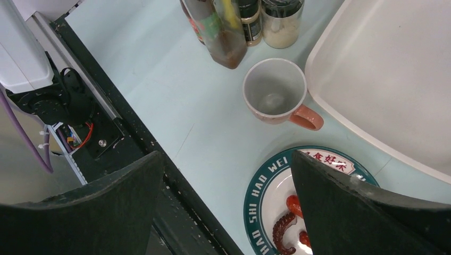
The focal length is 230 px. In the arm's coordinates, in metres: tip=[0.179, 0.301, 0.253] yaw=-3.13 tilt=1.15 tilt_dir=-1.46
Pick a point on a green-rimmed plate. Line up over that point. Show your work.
Green-rimmed plate: pixel (271, 186)
Where the gripper would land: (256, 173)
Gap right in the image ≈ 0.022 m
Gap up in the image ≈ -0.019 m
Image right, in the arm's axes = (cos(yaw), sin(yaw)) = (cos(-3.13), sin(-3.13)) = (-1.000, -0.012)
Image up, in the arm's axes = (-sin(yaw), cos(yaw)) = (0.012, -1.000)
Move = gap right × image right + gap up × image up = 0.022 × (-1.000, -0.012) + (-0.019) × (0.012, -1.000) = (-0.022, 0.019) m
Target = tip + move = (0.179, 0.301) + (-0.022, 0.019) = (0.157, 0.320) m
Distance to move = √((-0.022)² + 0.019²) = 0.029 m
Lined up to begin with (within 0.02 m)? 0.029 ≥ 0.02, so no
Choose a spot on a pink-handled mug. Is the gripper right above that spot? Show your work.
Pink-handled mug: pixel (274, 84)
Where the gripper would land: (256, 173)
Gap right in the image ≈ 0.035 m
Gap up in the image ≈ 0.133 m
Image right, in the arm's axes = (cos(yaw), sin(yaw)) = (cos(-3.13), sin(-3.13)) = (-1.000, -0.012)
Image up, in the arm's axes = (-sin(yaw), cos(yaw)) = (0.012, -1.000)
Move = gap right × image right + gap up × image up = 0.035 × (-1.000, -0.012) + 0.133 × (0.012, -1.000) = (-0.033, -0.133) m
Target = tip + move = (0.179, 0.301) + (-0.033, -0.133) = (0.146, 0.168) m
Distance to move = √((-0.033)² + (-0.133)²) = 0.137 m
Lined up (within 0.02 m)? 0.137 ≥ 0.02, so no
